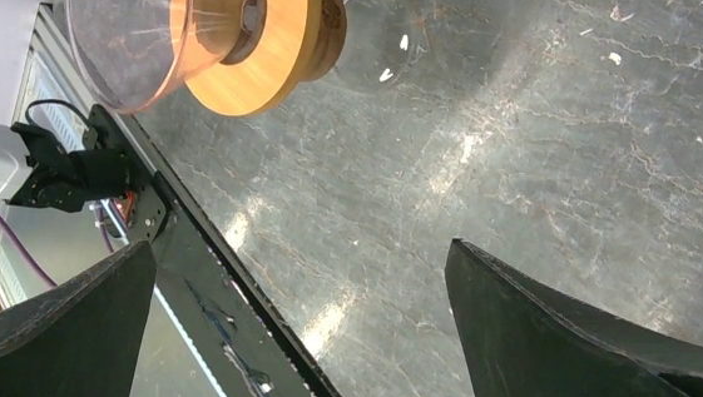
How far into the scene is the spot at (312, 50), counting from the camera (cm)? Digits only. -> 30.7
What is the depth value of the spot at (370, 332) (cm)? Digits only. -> 46.6
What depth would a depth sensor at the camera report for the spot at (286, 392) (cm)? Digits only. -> 53.9
